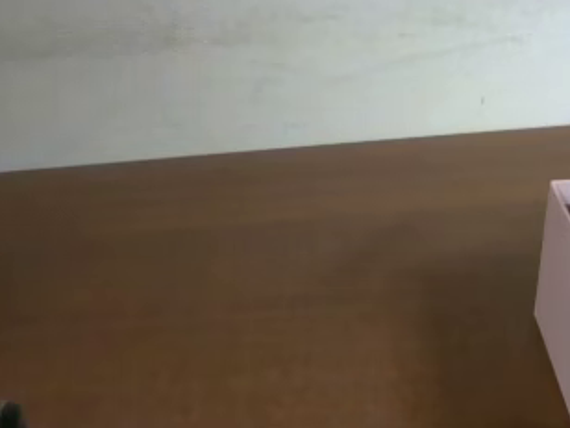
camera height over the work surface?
The camera is at 25.2 centimeters.
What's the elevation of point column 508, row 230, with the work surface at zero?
Its height is 0.0 centimeters.
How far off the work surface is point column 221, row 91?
It's 6.7 centimeters up.
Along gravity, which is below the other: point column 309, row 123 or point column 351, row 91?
Point column 309, row 123 is lower.
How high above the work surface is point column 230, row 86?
Its height is 7.2 centimeters.
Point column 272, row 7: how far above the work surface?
It's 14.3 centimeters up.
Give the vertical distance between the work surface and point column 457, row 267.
It's 0.0 centimeters up.
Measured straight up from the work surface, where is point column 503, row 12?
Its height is 11.9 centimeters.
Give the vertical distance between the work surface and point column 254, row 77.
It's 7.9 centimeters up.
